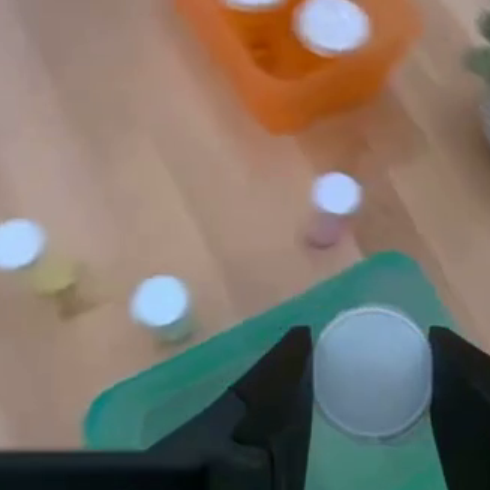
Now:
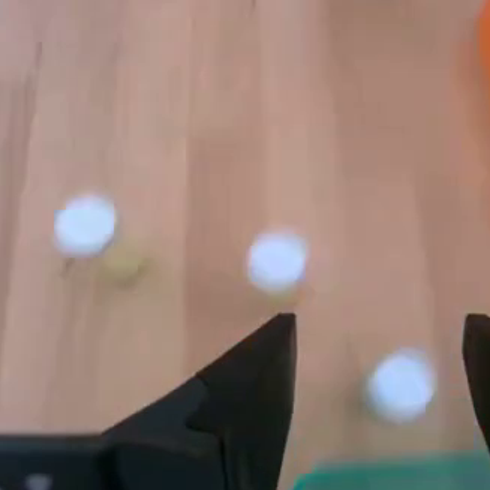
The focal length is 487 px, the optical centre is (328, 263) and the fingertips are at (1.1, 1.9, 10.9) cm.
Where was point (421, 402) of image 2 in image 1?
[182, 309]
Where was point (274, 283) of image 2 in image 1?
[17, 262]
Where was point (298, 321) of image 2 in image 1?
[81, 292]
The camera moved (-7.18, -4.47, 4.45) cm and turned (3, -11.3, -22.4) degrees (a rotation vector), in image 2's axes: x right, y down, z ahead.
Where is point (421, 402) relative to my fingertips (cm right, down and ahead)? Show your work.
Match in image 1: (182, 309)
Lens distortion: small
With the camera's turn undone = (182, 309) rotated by (-3, 11.3, 22.4) degrees = (268, 293)
Disparity in x = 268 - 421 = -153 px
Pixels from centre = 268 - 328 = -60 px
Depth = (focal length * move right - pixels from centre * move ahead) / disparity = (487 * (-7.18) - (-60) * 4.45) / (-153) = (-3496.66 - (-267)) / (-153) = -3229.66 / (-153) = 21.1 cm
Right of the camera = (x - centre x) * depth / focal length = (421 - 328) * 21.1 / 487 = 4.0 cm
Down from the camera = (y - centre y) * depth / focal length = (402 - 263) * 21.1 / 487 = 6.0 cm
From the fingertips = (right, down, depth) - fingertips = (4.0, 6.0, 21.1) - (1.1, 1.9, 10.9) = (2.9, 4.1, 10.2) cm
Between the fingers? no
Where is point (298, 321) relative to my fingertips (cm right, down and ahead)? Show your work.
Match in image 1: (81, 292)
Lens distortion: small
With the camera's turn undone = (81, 292) rotated by (-3, 11.3, 22.4) degrees = (192, 242)
Disparity in x = 192 - 298 = -106 px
Pixels from centre = 192 - 328 = -136 px
Depth = (focal length * move right - pixels from centre * move ahead) / disparity = (487 * (-7.18) - (-136) * 4.45) / (-106) = (-3496.66 - (-605.2)) / (-106) = -2891.46 / (-106) = 27.3 cm
Right of the camera = (x - centre x) * depth / focal length = (298 - 328) * 27.3 / 487 = -1.7 cm
Down from the camera = (y - centre y) * depth / focal length = (321 - 263) * 27.3 / 487 = 3.3 cm
From the fingertips = (right, down, depth) - fingertips = (-1.7, 3.3, 27.3) - (1.1, 1.9, 10.9) = (-2.8, 1.4, 16.4) cm
Between the fingers? no
